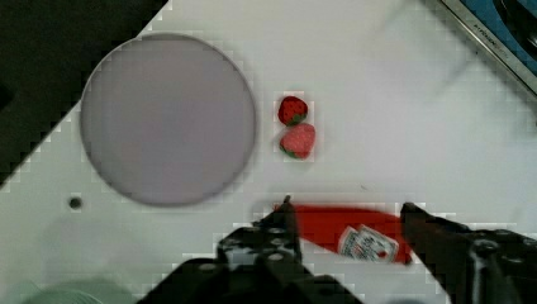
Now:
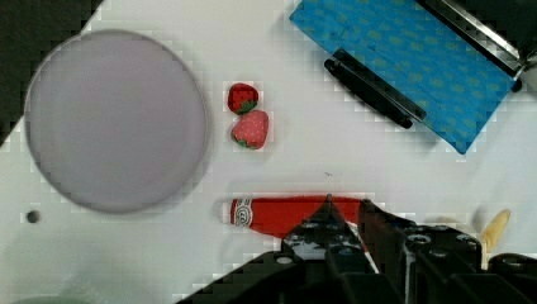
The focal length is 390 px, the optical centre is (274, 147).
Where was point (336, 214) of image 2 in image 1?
on the gripper
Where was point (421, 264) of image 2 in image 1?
on the gripper
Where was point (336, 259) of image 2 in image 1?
on the gripper
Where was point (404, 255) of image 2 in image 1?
on the gripper
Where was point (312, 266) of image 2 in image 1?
on the gripper
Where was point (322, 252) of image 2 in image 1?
on the gripper
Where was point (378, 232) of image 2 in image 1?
on the gripper
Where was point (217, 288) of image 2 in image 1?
on the gripper
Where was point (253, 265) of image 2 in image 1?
on the gripper
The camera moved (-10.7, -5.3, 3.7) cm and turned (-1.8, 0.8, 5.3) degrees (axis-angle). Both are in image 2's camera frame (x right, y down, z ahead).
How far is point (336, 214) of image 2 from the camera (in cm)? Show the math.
Same point in image 1: it moves with the camera, so can't triangulate
Depth: about 14.6 cm
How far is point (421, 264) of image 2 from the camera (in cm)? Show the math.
Same point in image 1: it moves with the camera, so can't triangulate
Depth: about 11.0 cm
